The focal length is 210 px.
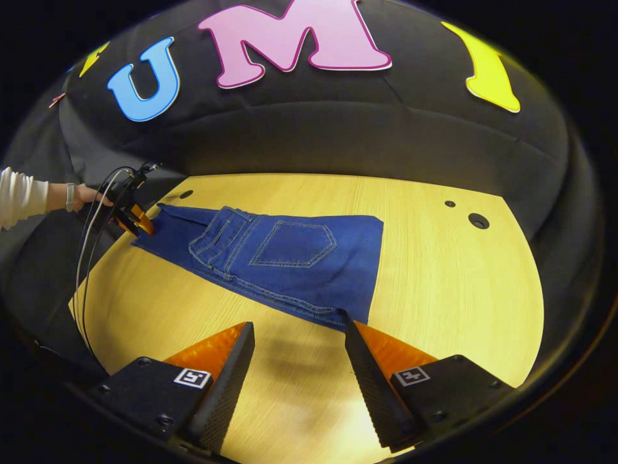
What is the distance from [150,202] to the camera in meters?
0.684

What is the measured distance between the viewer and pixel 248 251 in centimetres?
31.2

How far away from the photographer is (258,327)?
0.245 meters

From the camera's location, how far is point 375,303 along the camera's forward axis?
0.260 m

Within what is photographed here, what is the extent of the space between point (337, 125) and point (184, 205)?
1.676ft

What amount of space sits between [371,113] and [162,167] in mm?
774

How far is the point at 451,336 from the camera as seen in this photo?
0.194 meters

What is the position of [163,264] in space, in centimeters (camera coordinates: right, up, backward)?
(-31.2, -7.9, -36.0)

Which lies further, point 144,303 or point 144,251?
point 144,251

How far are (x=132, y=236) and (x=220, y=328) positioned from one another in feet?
1.602

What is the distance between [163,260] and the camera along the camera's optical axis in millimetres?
369

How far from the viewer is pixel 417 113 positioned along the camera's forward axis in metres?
0.312

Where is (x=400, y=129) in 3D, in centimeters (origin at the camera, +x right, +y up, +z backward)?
(20.2, 25.0, -36.1)

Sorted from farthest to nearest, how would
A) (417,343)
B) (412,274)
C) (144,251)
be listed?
(144,251) → (412,274) → (417,343)

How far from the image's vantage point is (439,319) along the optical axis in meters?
0.219

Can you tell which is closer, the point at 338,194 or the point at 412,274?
the point at 412,274

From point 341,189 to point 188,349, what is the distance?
18.11 inches
